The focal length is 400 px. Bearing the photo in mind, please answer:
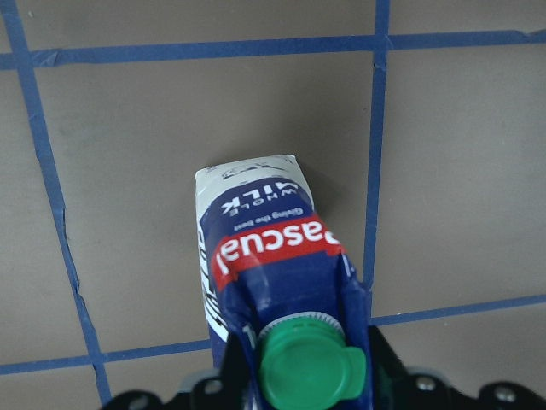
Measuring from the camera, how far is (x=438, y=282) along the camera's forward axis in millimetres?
360

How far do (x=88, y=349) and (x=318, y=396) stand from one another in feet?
0.899

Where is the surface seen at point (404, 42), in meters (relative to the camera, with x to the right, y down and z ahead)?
(0.092, -0.115, 0.281)

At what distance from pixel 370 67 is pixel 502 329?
0.293m

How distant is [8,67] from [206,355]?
268mm

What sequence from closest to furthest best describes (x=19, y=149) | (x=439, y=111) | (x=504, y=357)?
(x=19, y=149) < (x=439, y=111) < (x=504, y=357)

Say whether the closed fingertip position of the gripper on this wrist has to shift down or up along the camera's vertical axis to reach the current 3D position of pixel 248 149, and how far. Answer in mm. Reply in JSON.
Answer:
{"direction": "up", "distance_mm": 99}

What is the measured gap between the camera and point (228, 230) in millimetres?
155

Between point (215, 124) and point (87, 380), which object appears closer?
point (215, 124)

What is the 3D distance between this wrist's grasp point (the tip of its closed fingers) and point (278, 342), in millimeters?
36

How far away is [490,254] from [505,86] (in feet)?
0.484

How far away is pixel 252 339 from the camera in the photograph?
13.0cm

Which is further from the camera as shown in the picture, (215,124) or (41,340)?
(41,340)

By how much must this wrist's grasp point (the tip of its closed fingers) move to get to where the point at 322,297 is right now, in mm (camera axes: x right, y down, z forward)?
(5, -26, -25)

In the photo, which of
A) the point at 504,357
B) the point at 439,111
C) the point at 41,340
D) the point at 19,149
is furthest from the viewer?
the point at 504,357

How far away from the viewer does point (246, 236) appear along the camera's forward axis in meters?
0.146

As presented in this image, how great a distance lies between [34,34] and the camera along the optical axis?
0.247 meters

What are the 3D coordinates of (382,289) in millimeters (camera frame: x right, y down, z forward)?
(96, 76, 355)

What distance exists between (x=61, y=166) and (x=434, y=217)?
293 millimetres

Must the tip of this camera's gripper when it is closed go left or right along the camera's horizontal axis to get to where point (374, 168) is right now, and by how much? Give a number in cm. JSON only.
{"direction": "right", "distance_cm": 6.7}

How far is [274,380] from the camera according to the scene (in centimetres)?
12.7

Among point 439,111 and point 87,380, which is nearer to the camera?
point 439,111

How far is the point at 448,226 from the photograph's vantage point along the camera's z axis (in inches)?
13.43

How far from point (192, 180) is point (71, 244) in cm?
10.4

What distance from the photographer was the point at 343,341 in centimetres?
13.1

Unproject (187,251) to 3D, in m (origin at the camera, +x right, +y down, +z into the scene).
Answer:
(-0.069, 0.037, 0.315)

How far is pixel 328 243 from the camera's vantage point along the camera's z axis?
5.51 inches
